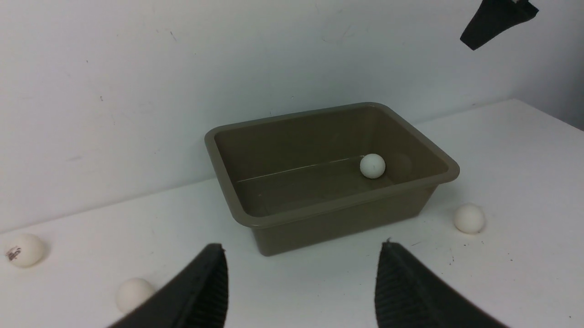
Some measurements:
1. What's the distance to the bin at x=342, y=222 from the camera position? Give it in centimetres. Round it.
roughly 53 centimetres
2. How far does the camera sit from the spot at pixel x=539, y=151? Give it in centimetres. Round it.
roughly 76 centimetres
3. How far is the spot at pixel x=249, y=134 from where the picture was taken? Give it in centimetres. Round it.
roughly 63 centimetres
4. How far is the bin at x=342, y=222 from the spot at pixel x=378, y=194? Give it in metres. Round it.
roughly 0.06 metres
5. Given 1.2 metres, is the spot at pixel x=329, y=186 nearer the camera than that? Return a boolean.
true
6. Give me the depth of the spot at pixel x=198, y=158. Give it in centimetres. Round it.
roughly 64 centimetres
